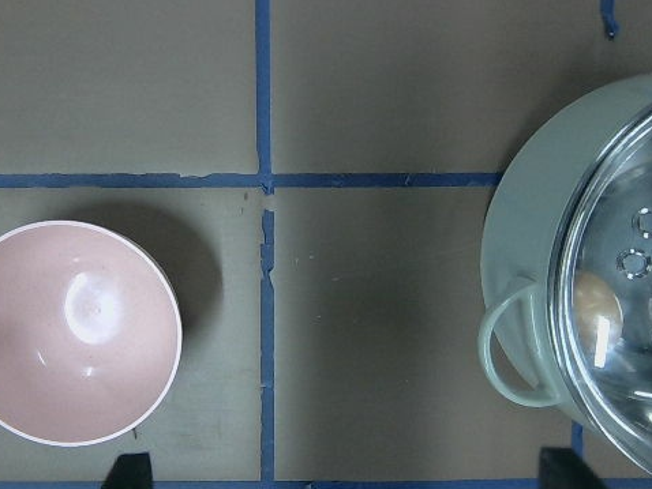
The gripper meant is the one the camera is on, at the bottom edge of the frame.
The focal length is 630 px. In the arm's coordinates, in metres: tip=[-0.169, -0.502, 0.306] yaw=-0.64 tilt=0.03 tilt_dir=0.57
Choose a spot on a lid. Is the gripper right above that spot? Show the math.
Lid: pixel (637, 273)
Going straight down, the gripper lands at: (307, 282)
Error right in the picture ~ 0.227 m
Error up in the picture ~ 0.008 m
Picture right, in the arm's axes = (cos(yaw), sin(yaw)) = (cos(-0.64), sin(-0.64)) = (0.802, -0.597)
Picture up, in the arm's axes = (-sin(yaw), cos(yaw)) = (0.597, 0.802)
Move = error right * picture right + error up * picture up = 0.227 * (0.802, -0.597) + 0.008 * (0.597, 0.802) = (0.187, -0.129) m
New position = tip + move = (-0.169, -0.502) + (0.187, -0.129) = (0.018, -0.631) m
Length of the move = sqrt(0.187**2 + (-0.129)**2) = 0.227 m
Lined up (within 0.02 m)? 0.227 >= 0.02, so no
